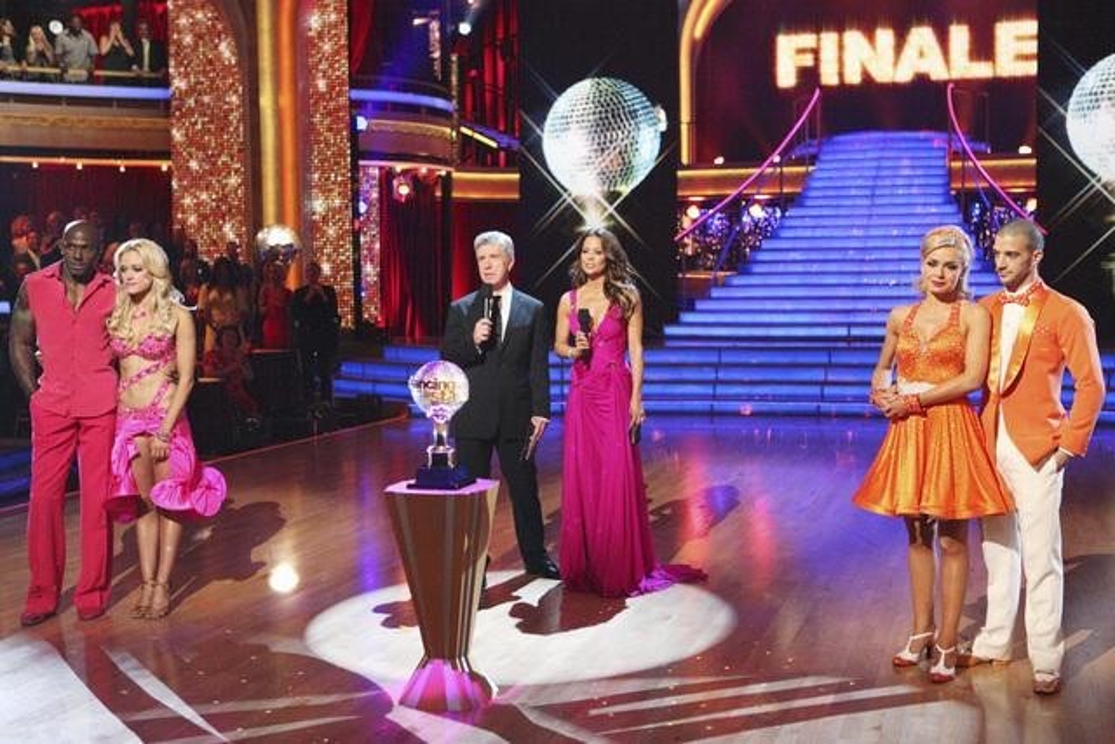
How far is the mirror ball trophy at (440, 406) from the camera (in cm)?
435.9
